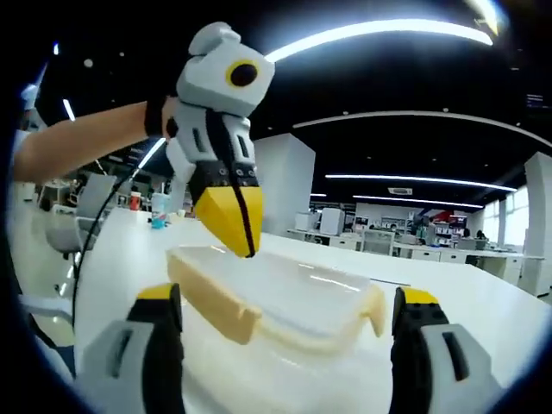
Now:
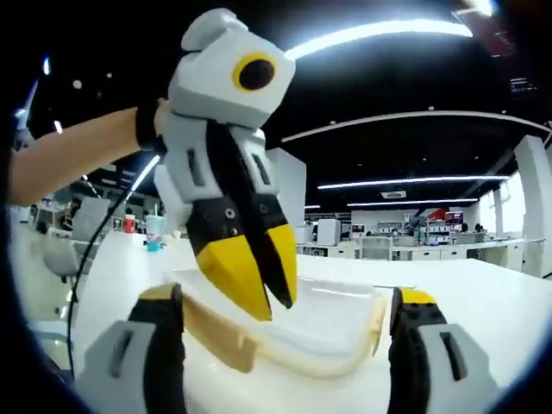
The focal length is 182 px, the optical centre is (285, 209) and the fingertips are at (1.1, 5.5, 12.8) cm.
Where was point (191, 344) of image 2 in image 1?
[190, 316]
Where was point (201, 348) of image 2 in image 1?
[201, 318]
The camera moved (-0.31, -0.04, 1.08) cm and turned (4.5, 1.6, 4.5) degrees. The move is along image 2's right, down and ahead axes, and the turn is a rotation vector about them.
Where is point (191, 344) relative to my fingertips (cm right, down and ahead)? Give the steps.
Same point in image 1: (190, 316)
Lens distortion: too large to triangulate
Estimated depth: about 13.4 cm
Right of the camera: about -10.2 cm
Down from the camera: about 14.5 cm
From the fingertips = (right, down, depth) - fingertips = (-10.2, 14.5, 13.4) - (1.1, 5.5, 12.8) = (-11.3, 9.0, 0.6) cm
Between the fingers? no
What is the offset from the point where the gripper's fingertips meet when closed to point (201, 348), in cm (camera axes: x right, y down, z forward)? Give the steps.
Same point in image 1: (201, 318)
Lens distortion: too large to triangulate
Estimated depth: about 13.3 cm
Right of the camera: about -8.9 cm
Down from the camera: about 14.5 cm
From the fingertips = (right, down, depth) - fingertips = (-8.9, 14.5, 13.3) - (1.1, 5.5, 12.8) = (-10.0, 9.0, 0.5) cm
Between the fingers? no
